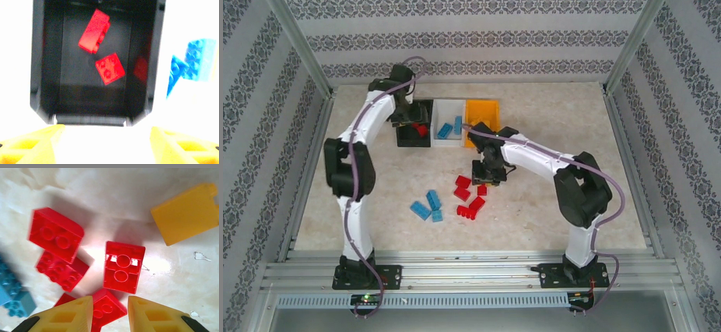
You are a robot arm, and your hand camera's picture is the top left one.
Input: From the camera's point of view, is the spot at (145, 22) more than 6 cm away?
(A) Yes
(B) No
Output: A
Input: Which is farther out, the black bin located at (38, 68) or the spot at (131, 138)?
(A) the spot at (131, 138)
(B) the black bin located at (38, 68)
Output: A
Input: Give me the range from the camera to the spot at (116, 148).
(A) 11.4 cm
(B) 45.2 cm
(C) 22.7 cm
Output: C
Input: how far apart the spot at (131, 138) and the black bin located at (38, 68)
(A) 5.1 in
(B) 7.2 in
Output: B
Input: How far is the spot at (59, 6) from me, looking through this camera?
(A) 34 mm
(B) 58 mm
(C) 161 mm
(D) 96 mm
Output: C
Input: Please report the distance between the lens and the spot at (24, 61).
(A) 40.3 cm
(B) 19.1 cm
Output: B
